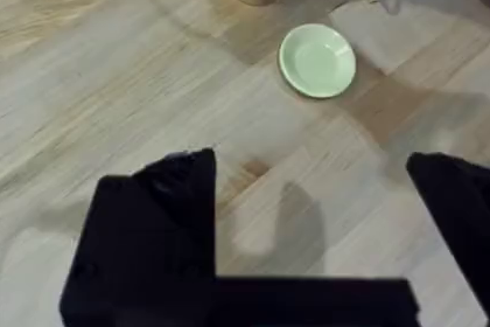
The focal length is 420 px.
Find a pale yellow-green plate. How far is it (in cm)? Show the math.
Location: (317, 56)
Endpoints: (289, 32), (345, 89)
Span in pixels = √((345 − 289)² + (89 − 32)²) = 80 px
Real span ≈ 7.9 cm
Depth = focal length × real span / span in pixels = 420 × 7.9 / 80 = 41.5 cm
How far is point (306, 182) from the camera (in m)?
0.403
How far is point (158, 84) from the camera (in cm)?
40.4
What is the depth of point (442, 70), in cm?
45.8
